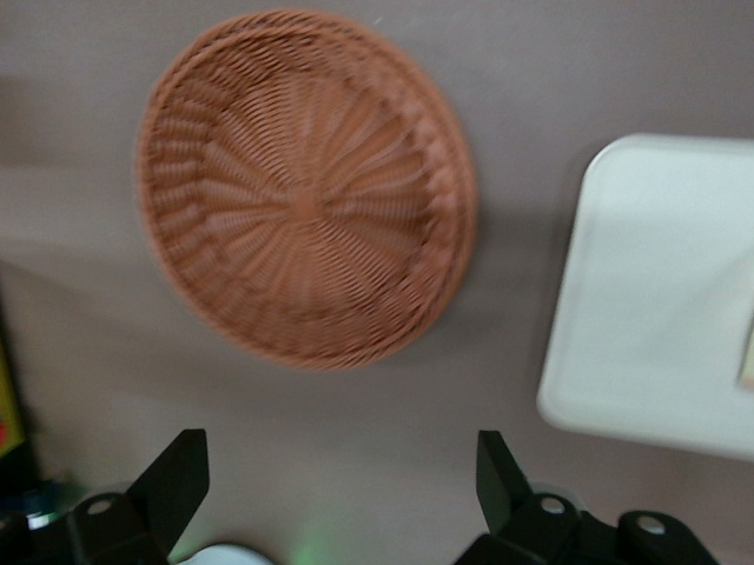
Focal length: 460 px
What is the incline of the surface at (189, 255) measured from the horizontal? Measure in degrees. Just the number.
59

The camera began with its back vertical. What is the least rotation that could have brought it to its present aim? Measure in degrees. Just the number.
67

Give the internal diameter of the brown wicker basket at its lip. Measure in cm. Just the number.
27.4

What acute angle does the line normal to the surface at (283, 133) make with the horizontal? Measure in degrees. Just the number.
89

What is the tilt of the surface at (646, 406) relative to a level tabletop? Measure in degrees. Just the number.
1

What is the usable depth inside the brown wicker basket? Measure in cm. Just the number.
4.7

